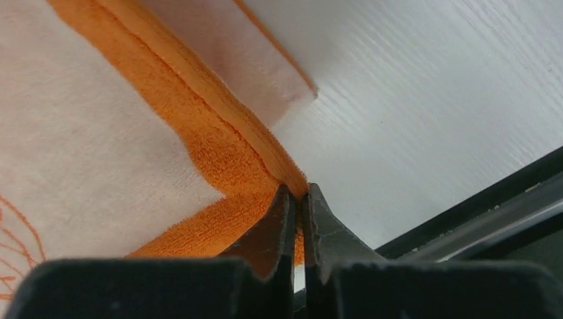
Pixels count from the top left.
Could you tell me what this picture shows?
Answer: A dark gripper is at the edge of a pale cloth with orange trim, which lies on a light grey surface.
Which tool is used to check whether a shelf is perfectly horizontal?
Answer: A spirit level
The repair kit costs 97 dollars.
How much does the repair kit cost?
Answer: 97 dollars
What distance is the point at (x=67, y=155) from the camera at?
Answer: 0.251 m.
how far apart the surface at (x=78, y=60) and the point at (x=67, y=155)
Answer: 0.074 m.
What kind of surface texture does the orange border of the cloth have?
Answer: Soft and fuzzy, like terry cloth
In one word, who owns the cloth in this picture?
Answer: Unknown
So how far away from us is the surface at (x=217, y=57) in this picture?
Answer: 0.195 m.
